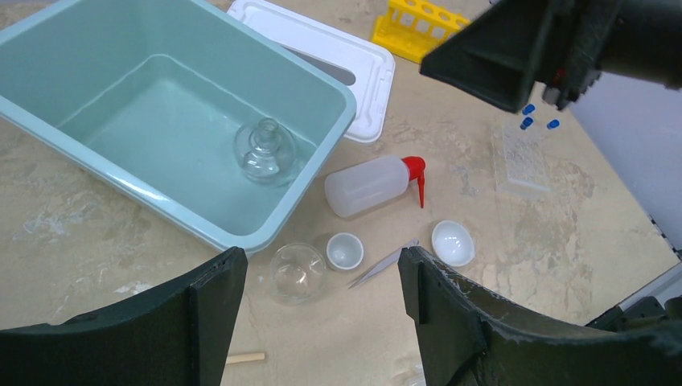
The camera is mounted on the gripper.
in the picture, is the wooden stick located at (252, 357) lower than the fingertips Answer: yes
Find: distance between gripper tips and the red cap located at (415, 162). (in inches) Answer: approximately 14.3 in
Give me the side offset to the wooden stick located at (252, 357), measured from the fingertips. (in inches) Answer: left: 3.6 in
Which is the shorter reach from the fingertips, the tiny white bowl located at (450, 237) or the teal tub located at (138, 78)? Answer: the tiny white bowl
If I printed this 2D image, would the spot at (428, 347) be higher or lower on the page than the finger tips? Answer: lower
